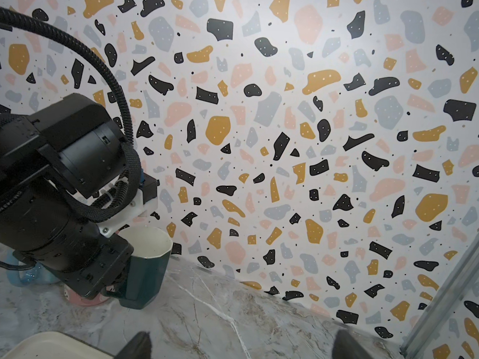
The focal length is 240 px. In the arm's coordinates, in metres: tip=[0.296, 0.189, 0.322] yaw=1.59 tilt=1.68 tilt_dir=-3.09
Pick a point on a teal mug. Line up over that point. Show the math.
Teal mug: at (147, 271)
Where the gripper would land: below the picture
Gap right in the picture ~ -0.097 m
Gap up in the picture ~ 0.237 m
Picture right, in the arm's axes = (cos(yaw), sin(yaw)) = (cos(1.59), sin(1.59)) = (-0.019, 1.000)
Picture up, in the arm's axes = (-sin(yaw), cos(yaw)) = (-1.000, -0.019)
Move = gap right * picture right + gap up * picture up = -0.097 * (-0.019, 1.000) + 0.237 * (-1.000, -0.019) = (-0.235, -0.102) m
Target = tip + move = (0.296, 0.189) + (-0.235, -0.102) = (0.061, 0.087) m
Length of the move = sqrt((-0.235)**2 + (-0.102)**2) = 0.256 m
Lined up to begin with (within 0.02 m)? 0.256 >= 0.02, so no
